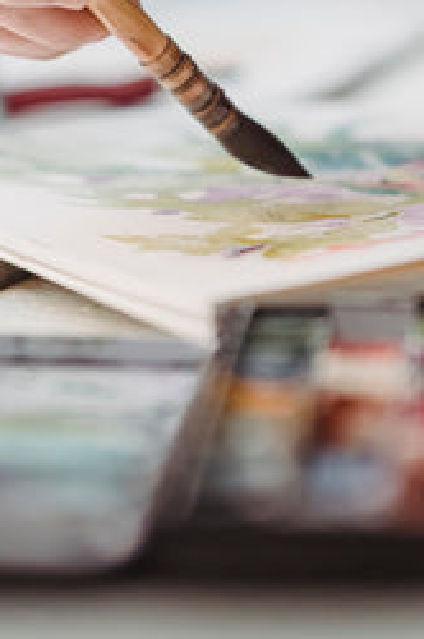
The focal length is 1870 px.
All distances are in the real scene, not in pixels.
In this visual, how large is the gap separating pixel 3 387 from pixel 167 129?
1.01 ft

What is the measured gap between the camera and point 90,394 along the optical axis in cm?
39

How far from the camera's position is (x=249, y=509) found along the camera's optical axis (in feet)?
1.07

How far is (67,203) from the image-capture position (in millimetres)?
557

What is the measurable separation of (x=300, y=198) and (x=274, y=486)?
0.76 feet

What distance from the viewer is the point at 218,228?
1.68 ft

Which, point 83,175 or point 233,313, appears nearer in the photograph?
point 233,313

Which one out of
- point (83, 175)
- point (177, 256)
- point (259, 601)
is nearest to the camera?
point (259, 601)

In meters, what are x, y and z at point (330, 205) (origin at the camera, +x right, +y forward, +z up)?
(0.03, 0.54, 0.03)

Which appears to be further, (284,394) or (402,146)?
(402,146)

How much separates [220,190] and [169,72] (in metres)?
0.04

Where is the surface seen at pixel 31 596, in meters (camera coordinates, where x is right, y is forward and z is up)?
(-0.03, 0.32, -0.05)

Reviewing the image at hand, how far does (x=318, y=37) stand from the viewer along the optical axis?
1.06 m

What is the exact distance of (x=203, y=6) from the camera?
1269 millimetres

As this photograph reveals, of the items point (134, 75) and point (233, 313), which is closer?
point (233, 313)

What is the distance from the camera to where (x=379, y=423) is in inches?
14.1

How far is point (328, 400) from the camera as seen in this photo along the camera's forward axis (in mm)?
368

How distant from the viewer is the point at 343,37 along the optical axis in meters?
1.04

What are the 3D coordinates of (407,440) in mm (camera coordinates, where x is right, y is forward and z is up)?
(36, 350, -22)

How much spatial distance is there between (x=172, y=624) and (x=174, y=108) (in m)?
0.47

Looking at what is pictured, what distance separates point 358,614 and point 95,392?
0.10 m

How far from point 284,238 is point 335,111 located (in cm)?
23

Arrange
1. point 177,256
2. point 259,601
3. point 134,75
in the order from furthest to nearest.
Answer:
point 134,75 → point 177,256 → point 259,601
